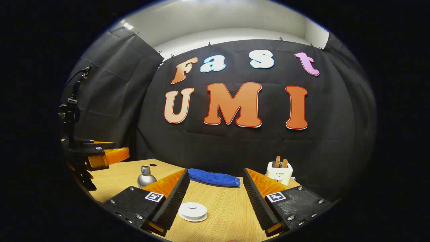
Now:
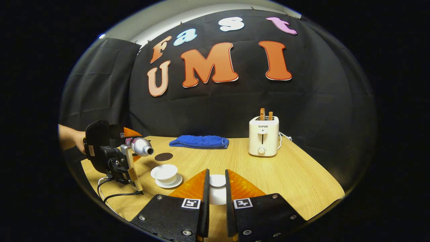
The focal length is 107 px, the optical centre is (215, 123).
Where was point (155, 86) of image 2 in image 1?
[172, 112]
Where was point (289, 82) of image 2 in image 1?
[304, 131]
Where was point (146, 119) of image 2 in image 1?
[155, 142]
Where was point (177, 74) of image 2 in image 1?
[198, 106]
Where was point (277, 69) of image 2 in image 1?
[296, 117]
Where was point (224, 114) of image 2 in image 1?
[240, 156]
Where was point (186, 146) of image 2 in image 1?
[199, 181]
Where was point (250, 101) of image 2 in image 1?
[267, 148]
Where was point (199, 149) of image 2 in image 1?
[212, 186]
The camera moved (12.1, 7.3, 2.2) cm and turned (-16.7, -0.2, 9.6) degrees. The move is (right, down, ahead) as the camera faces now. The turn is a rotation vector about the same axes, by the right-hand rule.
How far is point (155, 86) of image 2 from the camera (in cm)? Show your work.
Same point in image 1: (172, 112)
Lens distortion: too large to triangulate
Estimated depth ≈ 75.9 cm
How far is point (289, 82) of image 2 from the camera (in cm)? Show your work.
Same point in image 1: (304, 131)
Lens distortion: too large to triangulate
Estimated depth ≈ 42.5 cm
